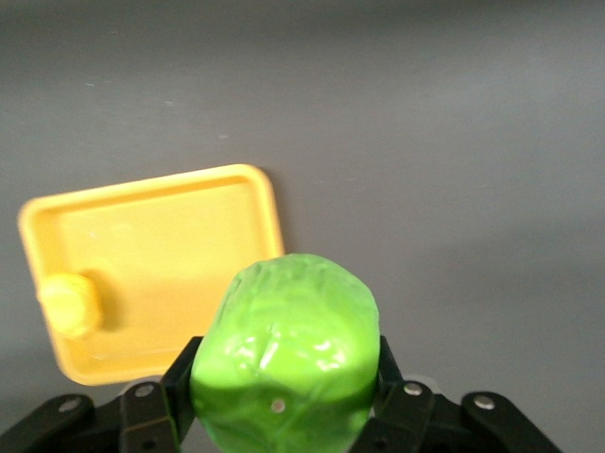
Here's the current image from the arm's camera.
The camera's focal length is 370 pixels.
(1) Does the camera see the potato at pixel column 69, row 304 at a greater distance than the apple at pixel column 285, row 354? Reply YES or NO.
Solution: YES
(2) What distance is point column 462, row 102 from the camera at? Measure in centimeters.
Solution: Close to 44.6 centimeters.
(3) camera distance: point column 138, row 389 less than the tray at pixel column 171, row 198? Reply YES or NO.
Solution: YES
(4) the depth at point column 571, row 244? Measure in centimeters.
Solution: That's 46.9 centimeters.
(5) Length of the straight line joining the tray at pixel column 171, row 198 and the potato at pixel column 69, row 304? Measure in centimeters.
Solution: Straight line: 18.3 centimeters.
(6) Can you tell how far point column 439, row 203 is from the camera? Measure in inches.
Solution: Around 18.4 inches.
